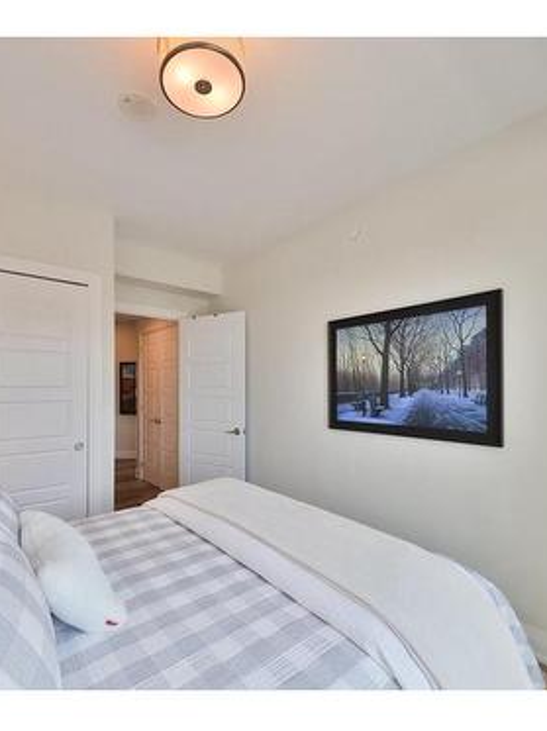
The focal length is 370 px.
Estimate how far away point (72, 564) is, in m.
0.96
